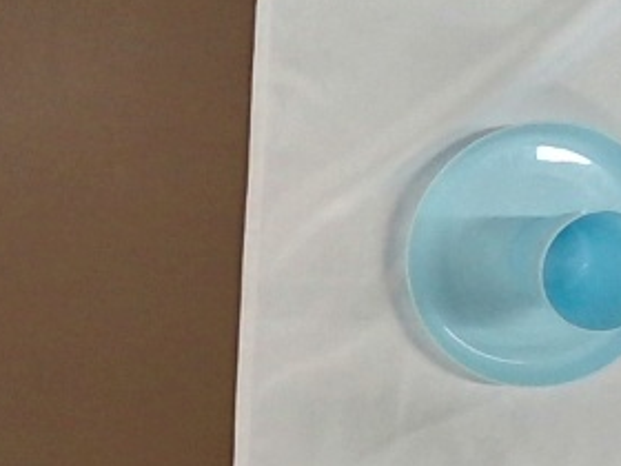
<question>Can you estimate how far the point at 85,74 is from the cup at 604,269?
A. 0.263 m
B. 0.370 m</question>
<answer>B. 0.370 m</answer>
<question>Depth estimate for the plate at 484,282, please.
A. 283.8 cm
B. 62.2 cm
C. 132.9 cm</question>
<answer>B. 62.2 cm</answer>
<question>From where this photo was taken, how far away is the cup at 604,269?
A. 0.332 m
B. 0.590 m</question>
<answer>B. 0.590 m</answer>
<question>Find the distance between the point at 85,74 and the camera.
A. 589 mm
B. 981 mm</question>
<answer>A. 589 mm</answer>
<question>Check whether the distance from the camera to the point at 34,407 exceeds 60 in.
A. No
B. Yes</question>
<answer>A. No</answer>
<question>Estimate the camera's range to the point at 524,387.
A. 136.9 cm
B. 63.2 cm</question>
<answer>B. 63.2 cm</answer>
